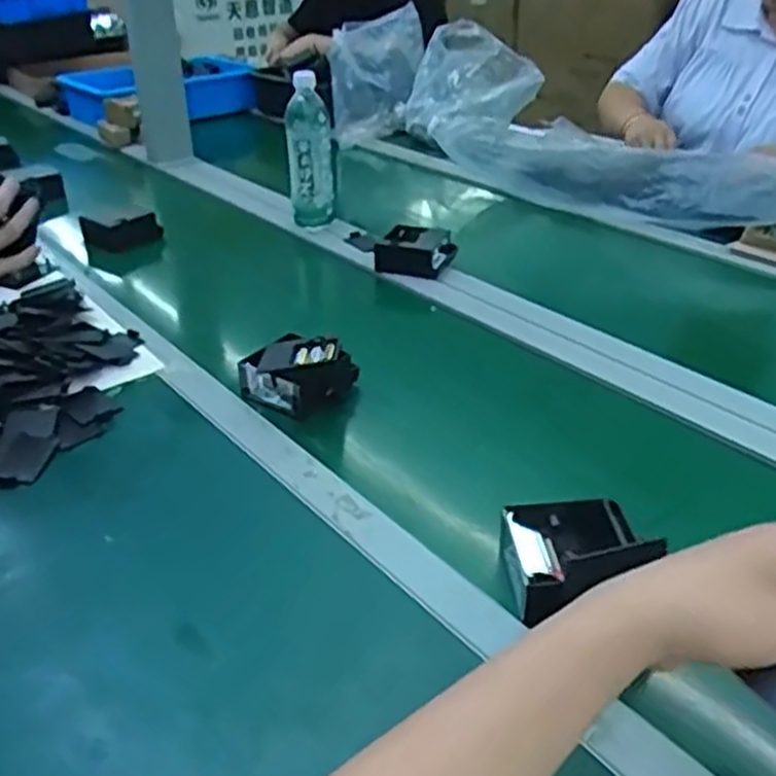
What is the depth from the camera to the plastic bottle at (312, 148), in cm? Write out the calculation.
Opposite edges: (302, 69), (315, 226)
True size across the view ≈ 23.2 cm
Size in pixels = √((315 - 302)² + (226 - 69)²) = 158 px
Focal length ≈ 820 px
Depth = focal length · true size / size in pixels = 820 · 23.2 / 158 = 120.4 cm
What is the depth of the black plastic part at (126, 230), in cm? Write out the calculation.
Opposite edges: (82, 237), (163, 231)
True size across the view ≈ 12.5 cm
Size in pixels = √((163 - 82)² + (237 - 231)²) = 81 px
Depth = focal length · true size / size in pixels = 820 · 12.5 / 81 = 126.5 cm
